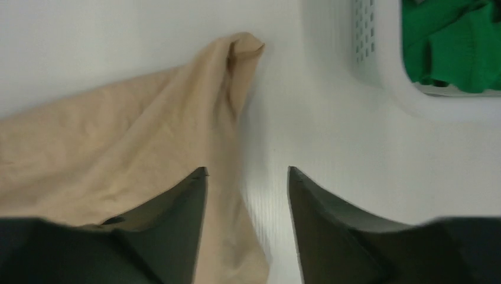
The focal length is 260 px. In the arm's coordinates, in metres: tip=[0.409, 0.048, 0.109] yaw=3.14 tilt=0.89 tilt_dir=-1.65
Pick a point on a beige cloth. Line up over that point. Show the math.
Beige cloth: pixel (98, 150)
Spot straight below the gripper: (239, 162)
Offset right in the image ≈ -0.126 m
Offset up in the image ≈ 0.012 m
Image right, in the arm's axes = (cos(yaw), sin(yaw)) = (cos(3.14), sin(3.14)) = (-1.000, 0.002)
Image up, in the arm's axes = (-sin(yaw), cos(yaw)) = (-0.002, -1.000)
Move = offset right × image right + offset up × image up = -0.126 × (-1.000, 0.002) + 0.012 × (-0.002, -1.000) = (0.126, -0.012) m
New position = tip + move = (0.409, 0.048) + (0.126, -0.012) = (0.535, 0.036) m
Distance to move = √(0.126² + (-0.012)²) = 0.127 m
Lined up before moving (within 0.02 m)? 0.127 ≥ 0.02, so no
